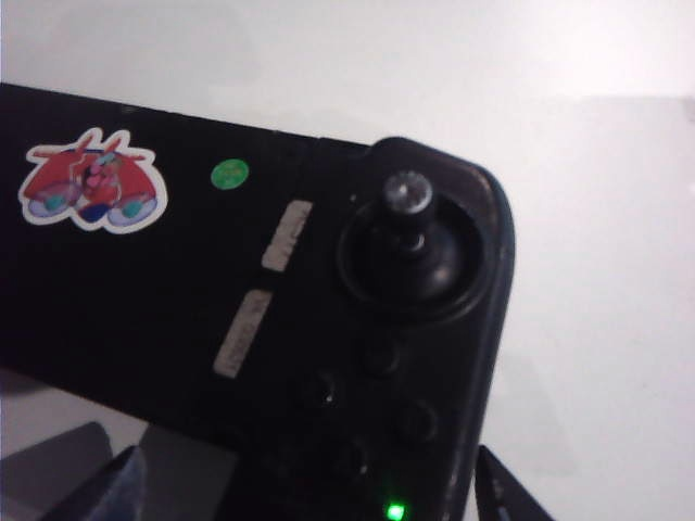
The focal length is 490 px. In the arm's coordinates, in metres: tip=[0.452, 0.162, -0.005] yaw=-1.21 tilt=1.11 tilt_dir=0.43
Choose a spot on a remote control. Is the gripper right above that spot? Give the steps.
Remote control: pixel (283, 297)
Spot straight below the gripper: (307, 451)
Gap right in the picture ≈ -0.005 m
Gap up in the picture ≈ 0.029 m
Picture right, in the arm's axes = (cos(yaw), sin(yaw)) = (cos(-1.21), sin(-1.21)) = (0.353, -0.936)
Picture up, in the arm's axes = (-sin(yaw), cos(yaw)) = (0.936, 0.353)
Move = gap right × picture right + gap up × picture up = -0.005 × (0.353, -0.936) + 0.029 × (0.936, 0.353) = (0.025, 0.015) m
Target = tip + move = (0.452, 0.162) + (0.025, 0.015) = (0.477, 0.177) m
Length of the move = √(0.025² + 0.015²) = 0.029 m
Lined up (within 0.02 m)? 0.029 ≥ 0.02, so no
